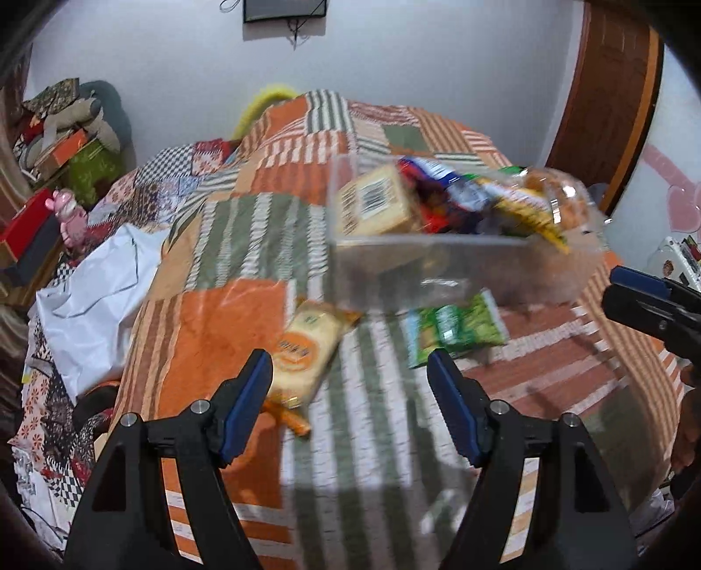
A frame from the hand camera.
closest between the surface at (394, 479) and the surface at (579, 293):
The surface at (394, 479)
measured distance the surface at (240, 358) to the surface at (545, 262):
24.7 centimeters
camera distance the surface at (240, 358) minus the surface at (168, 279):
-6.5 centimeters
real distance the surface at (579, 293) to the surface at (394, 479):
27.6 centimeters
